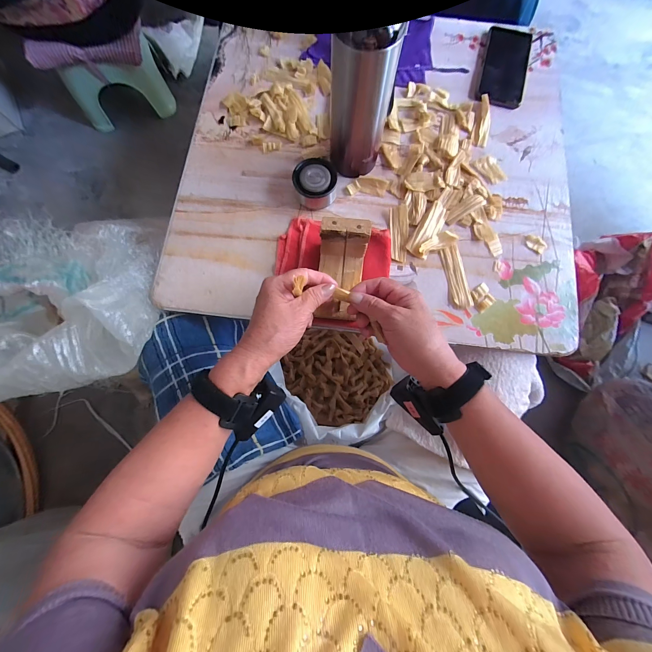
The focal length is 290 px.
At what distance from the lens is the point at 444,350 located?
281 millimetres

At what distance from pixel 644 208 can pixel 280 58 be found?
128.6cm

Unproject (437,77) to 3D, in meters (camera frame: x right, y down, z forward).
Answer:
(0.196, -0.435, 0.500)

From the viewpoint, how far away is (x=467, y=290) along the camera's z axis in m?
0.407

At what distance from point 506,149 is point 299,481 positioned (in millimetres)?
576

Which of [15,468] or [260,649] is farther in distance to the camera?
[15,468]

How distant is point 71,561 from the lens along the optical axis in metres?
0.208

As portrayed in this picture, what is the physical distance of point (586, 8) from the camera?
125.4 cm

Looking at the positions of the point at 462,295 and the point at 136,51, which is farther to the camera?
the point at 136,51

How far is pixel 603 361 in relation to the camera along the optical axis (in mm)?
835

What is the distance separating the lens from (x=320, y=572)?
17.6cm

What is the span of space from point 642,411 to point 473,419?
0.750 meters

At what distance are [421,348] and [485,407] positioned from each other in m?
0.081

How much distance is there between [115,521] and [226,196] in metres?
0.424

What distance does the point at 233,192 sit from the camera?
45.0 cm

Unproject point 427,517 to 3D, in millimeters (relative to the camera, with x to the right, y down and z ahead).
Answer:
(84, 159, 237)

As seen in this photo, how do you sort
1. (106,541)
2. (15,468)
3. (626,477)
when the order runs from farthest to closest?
(15,468) → (626,477) → (106,541)

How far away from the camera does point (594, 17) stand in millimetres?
1242

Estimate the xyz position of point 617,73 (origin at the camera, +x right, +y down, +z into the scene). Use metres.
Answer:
(1.191, -1.033, 1.166)

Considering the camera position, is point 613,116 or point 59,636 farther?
point 613,116

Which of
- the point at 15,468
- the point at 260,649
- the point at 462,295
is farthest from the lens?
the point at 15,468

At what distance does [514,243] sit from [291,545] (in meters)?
0.473

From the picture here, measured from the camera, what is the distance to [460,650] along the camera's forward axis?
5.99 inches
